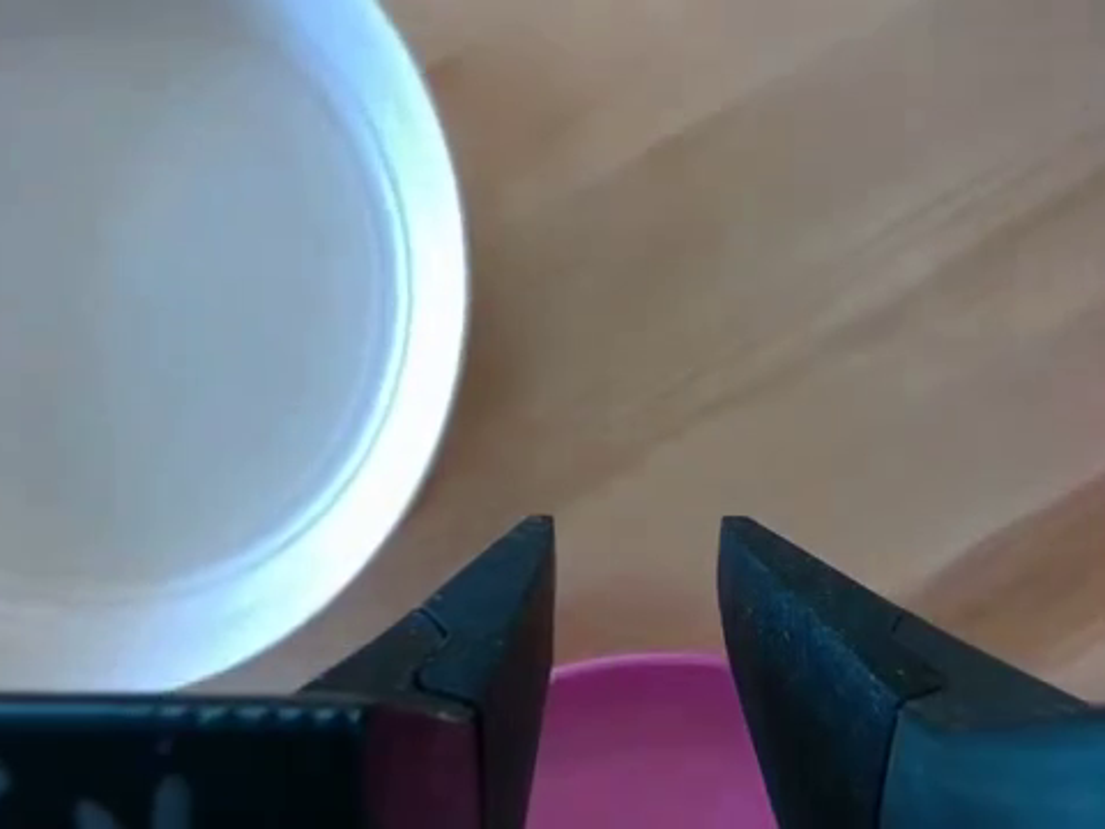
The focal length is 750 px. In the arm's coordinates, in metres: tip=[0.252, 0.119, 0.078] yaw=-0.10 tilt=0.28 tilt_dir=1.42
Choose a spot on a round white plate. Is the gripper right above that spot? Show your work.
Round white plate: at (150, 249)
Spot straight below the gripper: (612, 469)
Gap right in the picture ≈ -0.120 m
Gap up in the picture ≈ 0.058 m
Picture right, in the arm's axes = (cos(yaw), sin(yaw)) = (cos(-0.10), sin(-0.10)) = (0.995, -0.100)
Picture up, in the arm's axes = (-sin(yaw), cos(yaw)) = (0.100, 0.995)
Move = gap right × picture right + gap up × picture up = -0.120 × (0.995, -0.100) + 0.058 × (0.100, 0.995) = (-0.114, 0.070) m
Goal = tip + move = (0.252, 0.119) + (-0.114, 0.070) = (0.138, 0.189) m
Length of the move = √((-0.114)² + 0.070²) = 0.134 m
Lined up (within 0.02 m)? 0.134 ≥ 0.02, so no
